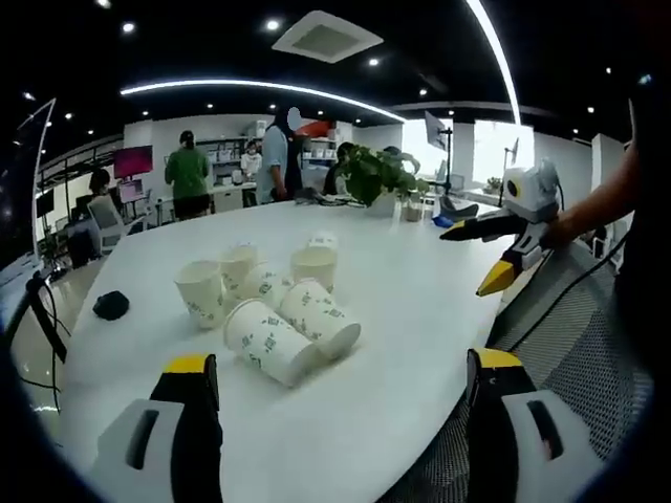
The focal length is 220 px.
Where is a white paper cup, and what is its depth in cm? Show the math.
Pixel: (308, 308)
Endpoints: (290, 289), (349, 348)
Span in pixels = sqrt((349 - 290)^2 + (348 - 289)^2) = 83 px
Physical span ≈ 9.6 cm
Distance = focal length * physical span / span in pixels = 220 * 9.6 / 83 = 25.4 cm
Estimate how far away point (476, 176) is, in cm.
449.9
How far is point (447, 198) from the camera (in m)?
0.839
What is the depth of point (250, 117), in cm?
452.2
